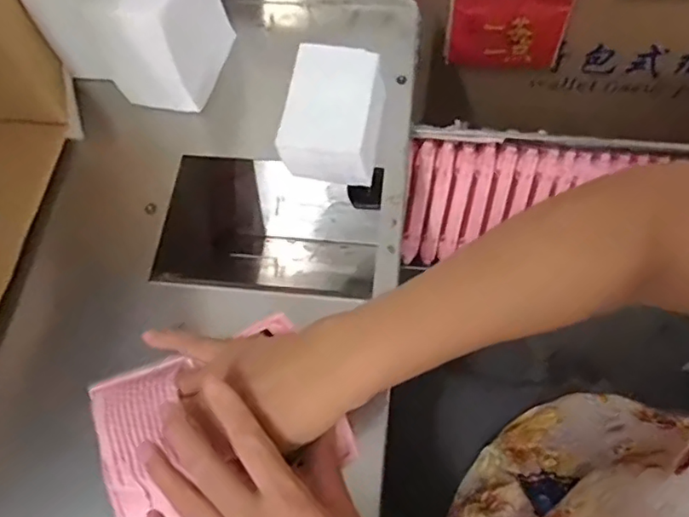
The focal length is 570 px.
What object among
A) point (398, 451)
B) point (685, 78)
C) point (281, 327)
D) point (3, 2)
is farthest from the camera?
point (685, 78)

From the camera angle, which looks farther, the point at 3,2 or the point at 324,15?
the point at 324,15

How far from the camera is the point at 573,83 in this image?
0.721m

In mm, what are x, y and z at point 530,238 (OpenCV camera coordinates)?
(105, -11, 321)

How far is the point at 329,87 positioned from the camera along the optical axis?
46.5 centimetres

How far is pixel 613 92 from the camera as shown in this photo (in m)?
0.721

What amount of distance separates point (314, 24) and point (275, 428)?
40.4 cm

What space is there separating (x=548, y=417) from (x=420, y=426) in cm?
12.8

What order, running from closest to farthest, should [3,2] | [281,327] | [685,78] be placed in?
[281,327] → [3,2] → [685,78]

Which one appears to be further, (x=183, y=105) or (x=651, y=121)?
(x=651, y=121)

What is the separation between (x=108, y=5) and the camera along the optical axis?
17.33 inches

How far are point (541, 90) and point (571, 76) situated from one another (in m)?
0.043

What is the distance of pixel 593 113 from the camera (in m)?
0.757

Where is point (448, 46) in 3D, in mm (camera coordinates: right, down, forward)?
(119, -240, 648)

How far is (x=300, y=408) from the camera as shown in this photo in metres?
0.338

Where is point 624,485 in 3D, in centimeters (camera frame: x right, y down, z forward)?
(14.4, 11.6, 28.9)

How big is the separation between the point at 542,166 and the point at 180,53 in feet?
1.074

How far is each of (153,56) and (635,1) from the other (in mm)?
491

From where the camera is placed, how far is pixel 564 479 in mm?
394

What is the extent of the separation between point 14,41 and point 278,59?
23.1 centimetres

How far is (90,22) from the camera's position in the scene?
17.68 inches

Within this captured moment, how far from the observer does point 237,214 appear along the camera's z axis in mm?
629

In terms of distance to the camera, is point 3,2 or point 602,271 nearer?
point 602,271
